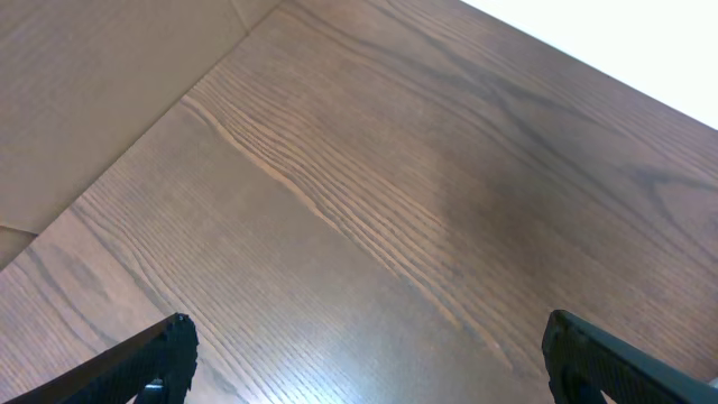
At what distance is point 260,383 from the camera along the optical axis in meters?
0.367

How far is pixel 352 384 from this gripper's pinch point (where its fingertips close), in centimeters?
30.1

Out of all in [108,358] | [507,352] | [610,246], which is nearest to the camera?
[108,358]

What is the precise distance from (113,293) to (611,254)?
54.7 centimetres

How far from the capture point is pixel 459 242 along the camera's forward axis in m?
0.394

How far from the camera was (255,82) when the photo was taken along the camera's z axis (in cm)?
49.0

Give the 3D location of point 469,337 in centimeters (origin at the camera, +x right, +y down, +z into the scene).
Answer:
(10.7, 13.4, 36.2)

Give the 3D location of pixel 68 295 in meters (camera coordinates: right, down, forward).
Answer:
(-0.339, 0.108, 0.417)

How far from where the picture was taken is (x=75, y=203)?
45.6 centimetres

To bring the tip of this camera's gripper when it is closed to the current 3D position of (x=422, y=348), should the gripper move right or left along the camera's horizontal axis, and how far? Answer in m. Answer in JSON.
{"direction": "right", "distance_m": 0.062}

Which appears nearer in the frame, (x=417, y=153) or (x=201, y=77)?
(x=417, y=153)

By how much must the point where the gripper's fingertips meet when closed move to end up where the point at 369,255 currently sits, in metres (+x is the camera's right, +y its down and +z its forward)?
(0.010, 0.024, 0.303)

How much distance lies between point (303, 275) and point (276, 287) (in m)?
0.032

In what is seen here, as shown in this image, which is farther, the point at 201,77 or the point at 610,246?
the point at 201,77

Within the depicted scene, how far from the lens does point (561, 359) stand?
8.2 cm

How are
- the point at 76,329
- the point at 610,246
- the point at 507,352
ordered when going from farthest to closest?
1. the point at 76,329
2. the point at 610,246
3. the point at 507,352

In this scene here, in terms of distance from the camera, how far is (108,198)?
0.454m

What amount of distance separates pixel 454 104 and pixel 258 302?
327 mm

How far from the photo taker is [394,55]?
482 mm

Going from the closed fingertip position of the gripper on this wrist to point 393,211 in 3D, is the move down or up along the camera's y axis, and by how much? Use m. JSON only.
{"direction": "up", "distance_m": 0.024}

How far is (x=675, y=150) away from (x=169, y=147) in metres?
0.603

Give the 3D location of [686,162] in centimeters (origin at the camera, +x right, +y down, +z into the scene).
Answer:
(35.7, -4.5, 39.7)

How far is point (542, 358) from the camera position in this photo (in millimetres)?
349

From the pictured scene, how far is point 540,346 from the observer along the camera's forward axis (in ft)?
1.158

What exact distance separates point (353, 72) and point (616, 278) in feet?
1.258

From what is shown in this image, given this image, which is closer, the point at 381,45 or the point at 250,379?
the point at 250,379

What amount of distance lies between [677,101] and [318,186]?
0.426m
